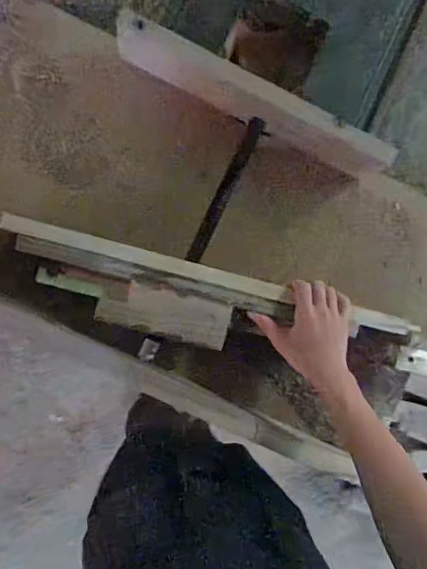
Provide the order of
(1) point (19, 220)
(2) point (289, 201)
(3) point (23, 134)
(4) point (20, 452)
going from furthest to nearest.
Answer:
(4) point (20, 452)
(2) point (289, 201)
(3) point (23, 134)
(1) point (19, 220)

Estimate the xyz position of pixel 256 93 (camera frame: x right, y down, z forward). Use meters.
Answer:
(0.065, -0.287, 0.728)

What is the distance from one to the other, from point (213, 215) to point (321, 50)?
35.8 centimetres

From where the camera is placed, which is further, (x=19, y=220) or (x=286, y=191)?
(x=286, y=191)

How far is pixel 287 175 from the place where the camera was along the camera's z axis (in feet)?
2.562

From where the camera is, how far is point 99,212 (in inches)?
30.11

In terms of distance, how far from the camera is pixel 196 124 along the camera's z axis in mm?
744

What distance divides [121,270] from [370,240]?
0.414 metres

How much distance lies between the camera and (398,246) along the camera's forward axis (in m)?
0.819

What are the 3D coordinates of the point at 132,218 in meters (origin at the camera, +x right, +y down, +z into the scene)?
(-0.128, -0.105, 0.773)

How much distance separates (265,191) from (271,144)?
7.4cm

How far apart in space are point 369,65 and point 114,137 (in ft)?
1.451

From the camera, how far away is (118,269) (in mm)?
667

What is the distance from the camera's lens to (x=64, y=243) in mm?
658

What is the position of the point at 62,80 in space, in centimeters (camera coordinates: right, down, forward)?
(-22.9, -30.9, 72.7)

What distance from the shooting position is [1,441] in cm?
145.3

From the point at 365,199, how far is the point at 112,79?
44.1 centimetres

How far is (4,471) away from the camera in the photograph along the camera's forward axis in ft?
4.746

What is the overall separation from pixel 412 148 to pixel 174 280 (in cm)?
49.1

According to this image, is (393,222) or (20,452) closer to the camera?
(393,222)

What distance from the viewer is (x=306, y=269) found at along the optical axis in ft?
2.690

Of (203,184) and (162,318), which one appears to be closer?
(162,318)

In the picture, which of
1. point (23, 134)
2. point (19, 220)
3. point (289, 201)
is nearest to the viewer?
point (19, 220)
